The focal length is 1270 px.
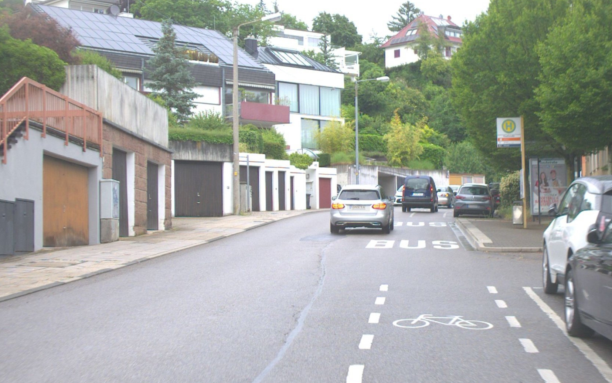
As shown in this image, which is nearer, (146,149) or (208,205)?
(146,149)

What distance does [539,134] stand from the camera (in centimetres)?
4234

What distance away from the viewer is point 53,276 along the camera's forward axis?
20659 millimetres

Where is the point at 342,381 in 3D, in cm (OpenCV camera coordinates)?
(27, 140, 942)

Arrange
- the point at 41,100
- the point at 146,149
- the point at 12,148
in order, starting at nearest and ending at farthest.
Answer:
the point at 12,148 → the point at 41,100 → the point at 146,149

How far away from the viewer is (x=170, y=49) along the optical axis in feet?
256

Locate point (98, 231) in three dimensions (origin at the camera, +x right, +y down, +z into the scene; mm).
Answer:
(-5105, 975, 31273)

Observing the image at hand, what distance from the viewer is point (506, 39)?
124 ft

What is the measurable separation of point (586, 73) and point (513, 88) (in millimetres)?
6290

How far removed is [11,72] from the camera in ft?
105

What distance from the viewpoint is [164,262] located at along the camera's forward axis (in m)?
24.7

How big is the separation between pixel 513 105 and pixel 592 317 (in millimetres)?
27652

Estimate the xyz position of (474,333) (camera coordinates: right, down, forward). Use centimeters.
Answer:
(169, 142, 1268)

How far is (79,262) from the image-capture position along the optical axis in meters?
23.5

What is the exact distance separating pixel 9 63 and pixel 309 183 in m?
44.2

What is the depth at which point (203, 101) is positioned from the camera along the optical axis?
7724 centimetres

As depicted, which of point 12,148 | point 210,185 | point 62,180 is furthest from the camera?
point 210,185

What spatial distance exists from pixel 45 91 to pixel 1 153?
303cm

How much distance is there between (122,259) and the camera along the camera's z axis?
25.0 metres

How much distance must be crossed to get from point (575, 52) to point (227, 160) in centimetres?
2424

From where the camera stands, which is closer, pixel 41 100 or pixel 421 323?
pixel 421 323

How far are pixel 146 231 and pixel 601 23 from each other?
1359 centimetres
